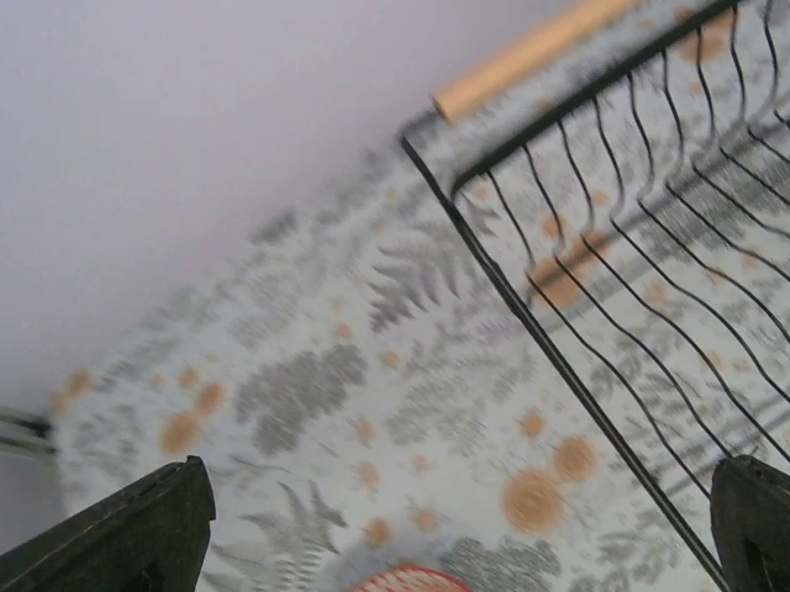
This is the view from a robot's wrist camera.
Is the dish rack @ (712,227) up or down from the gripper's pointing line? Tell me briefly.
It's down in the gripper's frame.
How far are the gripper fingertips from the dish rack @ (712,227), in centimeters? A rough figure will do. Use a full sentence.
The Euclidean distance from the gripper fingertips to the dish rack @ (712,227) is 39 centimeters.
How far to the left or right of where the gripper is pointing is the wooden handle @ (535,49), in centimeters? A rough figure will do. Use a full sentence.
Compared with the fingertips, the wooden handle @ (535,49) sits off to the side by 4 centimeters right.
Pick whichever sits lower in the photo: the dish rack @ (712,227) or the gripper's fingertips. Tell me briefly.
In the photo, the gripper's fingertips appear lower than the dish rack @ (712,227).
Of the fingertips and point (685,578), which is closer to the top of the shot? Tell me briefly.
The fingertips are closer to the top edge than point (685,578).
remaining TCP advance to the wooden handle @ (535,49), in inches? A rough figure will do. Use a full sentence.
Along the gripper's pointing direction, the wooden handle @ (535,49) lies ahead of the fingertips by 10 inches.
